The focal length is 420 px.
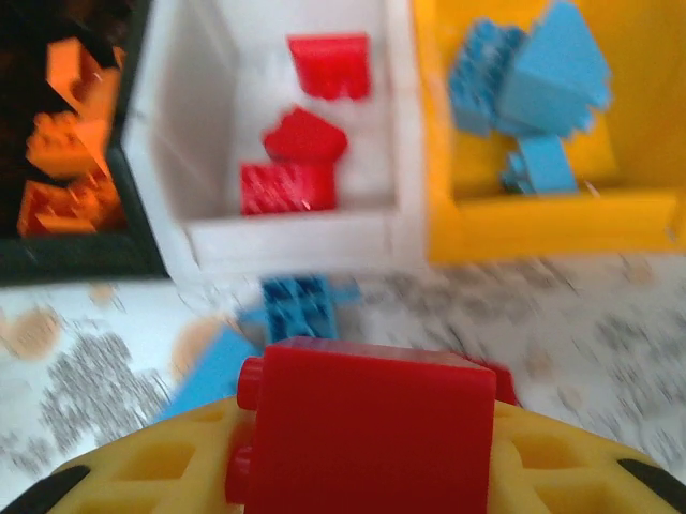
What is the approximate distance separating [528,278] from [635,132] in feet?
0.296

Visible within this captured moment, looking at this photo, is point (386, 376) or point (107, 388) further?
point (107, 388)

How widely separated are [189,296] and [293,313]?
7.0 centimetres

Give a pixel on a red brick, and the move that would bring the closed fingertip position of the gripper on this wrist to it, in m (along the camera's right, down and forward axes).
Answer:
(370, 412), offset (0.003, -0.008, -0.020)

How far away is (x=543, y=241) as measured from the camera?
0.180m

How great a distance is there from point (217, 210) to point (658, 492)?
216mm

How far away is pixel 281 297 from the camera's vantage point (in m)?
0.199

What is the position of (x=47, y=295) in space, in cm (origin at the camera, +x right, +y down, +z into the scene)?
(-17.2, 2.2, 23.9)

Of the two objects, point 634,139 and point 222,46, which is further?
point 222,46

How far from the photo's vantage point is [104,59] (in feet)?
0.913

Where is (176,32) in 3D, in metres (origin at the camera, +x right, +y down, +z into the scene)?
(-0.081, -0.107, 0.197)

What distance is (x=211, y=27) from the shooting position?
0.240 metres

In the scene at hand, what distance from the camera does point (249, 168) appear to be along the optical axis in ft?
0.701

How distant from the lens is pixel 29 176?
0.252 metres

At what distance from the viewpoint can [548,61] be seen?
7.31 inches

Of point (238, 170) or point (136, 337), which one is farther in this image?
point (238, 170)

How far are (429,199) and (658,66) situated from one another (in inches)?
4.96

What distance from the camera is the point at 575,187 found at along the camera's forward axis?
0.613 ft
